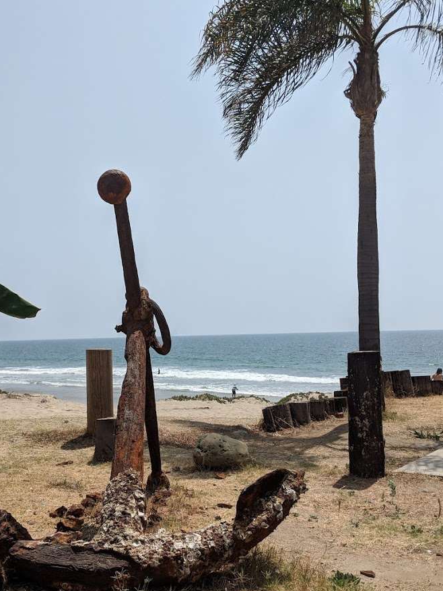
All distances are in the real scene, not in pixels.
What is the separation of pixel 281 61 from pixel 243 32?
815 mm

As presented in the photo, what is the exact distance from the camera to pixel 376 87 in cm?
1162

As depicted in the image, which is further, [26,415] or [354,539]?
[26,415]

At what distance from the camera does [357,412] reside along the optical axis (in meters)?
7.52

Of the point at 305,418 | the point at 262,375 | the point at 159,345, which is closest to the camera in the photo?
the point at 159,345

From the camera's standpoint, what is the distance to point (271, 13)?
1050 centimetres

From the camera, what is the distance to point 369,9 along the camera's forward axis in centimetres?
1152

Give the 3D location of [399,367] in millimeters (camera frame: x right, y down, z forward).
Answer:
(14852, 6095, 54860)

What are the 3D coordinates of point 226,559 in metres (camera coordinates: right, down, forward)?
(0.03, 1.60, 3.84)

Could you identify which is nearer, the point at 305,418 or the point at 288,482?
the point at 288,482

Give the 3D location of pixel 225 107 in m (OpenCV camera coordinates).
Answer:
(0.07, -3.39, 11.83)

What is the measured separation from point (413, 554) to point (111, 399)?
21.0 ft

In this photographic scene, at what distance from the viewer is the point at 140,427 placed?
4.80 meters

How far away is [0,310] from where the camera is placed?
5.16 m

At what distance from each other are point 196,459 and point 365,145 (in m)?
6.55

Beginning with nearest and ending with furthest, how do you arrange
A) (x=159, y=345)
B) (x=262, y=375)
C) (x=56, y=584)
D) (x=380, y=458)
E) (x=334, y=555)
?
(x=56, y=584)
(x=334, y=555)
(x=159, y=345)
(x=380, y=458)
(x=262, y=375)

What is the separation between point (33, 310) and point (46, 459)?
4.28 m

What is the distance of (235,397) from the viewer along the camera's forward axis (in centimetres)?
2556

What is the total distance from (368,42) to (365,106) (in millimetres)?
1078

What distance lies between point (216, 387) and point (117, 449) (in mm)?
37593

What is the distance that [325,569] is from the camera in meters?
4.42

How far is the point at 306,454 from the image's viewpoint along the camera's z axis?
30.2ft
